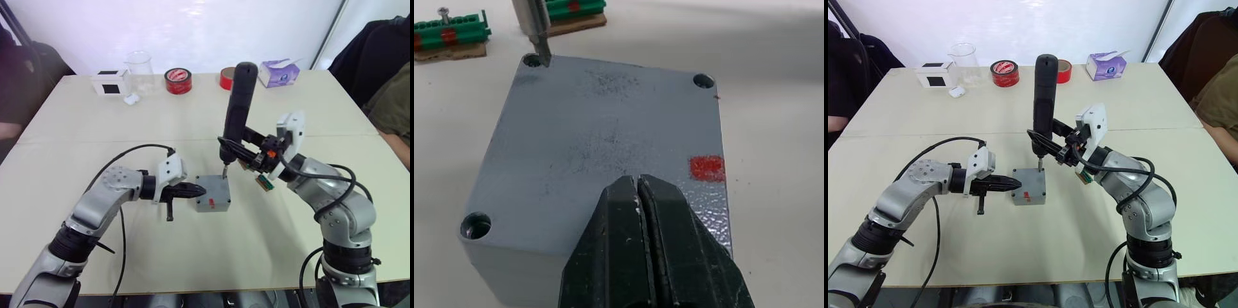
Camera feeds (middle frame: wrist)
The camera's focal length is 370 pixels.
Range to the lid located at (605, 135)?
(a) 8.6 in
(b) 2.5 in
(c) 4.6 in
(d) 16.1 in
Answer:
c
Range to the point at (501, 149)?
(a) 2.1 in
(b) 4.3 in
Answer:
b
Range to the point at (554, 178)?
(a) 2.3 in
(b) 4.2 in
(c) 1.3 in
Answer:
b
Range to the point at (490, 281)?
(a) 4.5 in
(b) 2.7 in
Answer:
a
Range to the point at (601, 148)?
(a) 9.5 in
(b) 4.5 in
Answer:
b
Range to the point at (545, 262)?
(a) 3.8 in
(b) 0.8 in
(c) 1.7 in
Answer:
a
